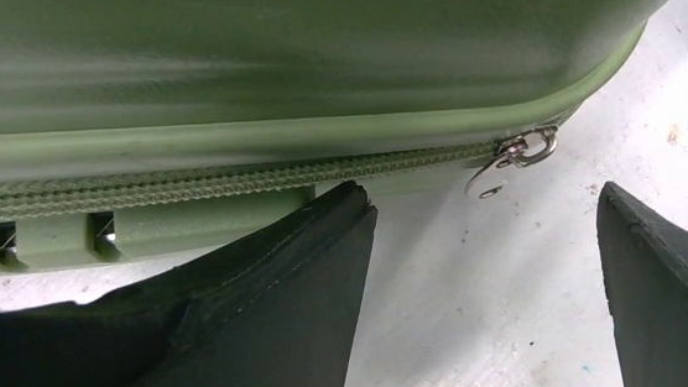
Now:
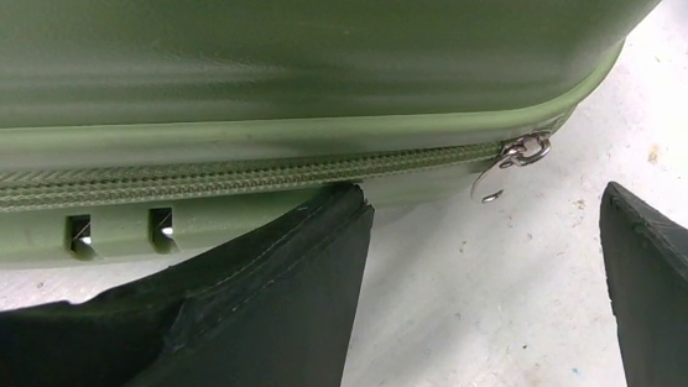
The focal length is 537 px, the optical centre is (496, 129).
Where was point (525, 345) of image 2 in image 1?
[532, 341]
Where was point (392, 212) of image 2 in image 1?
[389, 200]
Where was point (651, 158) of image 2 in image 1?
[671, 139]
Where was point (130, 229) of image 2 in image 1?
[63, 246]
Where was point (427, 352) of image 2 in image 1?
[427, 350]
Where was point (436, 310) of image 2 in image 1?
[436, 306]
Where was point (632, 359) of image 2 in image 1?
on the gripper
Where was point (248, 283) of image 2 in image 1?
on the gripper
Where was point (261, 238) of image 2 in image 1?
on the gripper
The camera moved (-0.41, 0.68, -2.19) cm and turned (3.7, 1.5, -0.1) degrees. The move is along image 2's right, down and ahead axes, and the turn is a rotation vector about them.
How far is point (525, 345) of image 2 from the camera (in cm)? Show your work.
Same point in image 1: (532, 341)
Lens distortion: small
Without the rotation = (532, 341) rotated by (-3.7, -1.5, 0.1) degrees = (518, 382)
Shift in y = 382 − 345 = 37 px
Pixels from centre = 382 − 129 = 253 px
Depth = (focal length × move down − pixels from centre × move ahead) ÷ shift = (537 × 0.68 − 253 × (-2.19)) ÷ 37 = (365.16 − (-554.07)) ÷ 37 = 919.23 ÷ 37 = 24.8 cm
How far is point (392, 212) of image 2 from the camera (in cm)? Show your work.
Same point in image 1: (389, 200)
Lens distortion: small
Without the rotation = (389, 200) rotated by (-3.7, -1.5, 0.1) degrees = (373, 236)
Shift in y = 236 − 212 = 24 px
Pixels from centre = 236 − 129 = 107 px
Depth = (focal length × move down − pixels from centre × move ahead) ÷ shift = (537 × 0.68 − 107 × (-2.19)) ÷ 24 = (365.16 − (-234.33)) ÷ 24 = 599.49 ÷ 24 = 25.0 cm
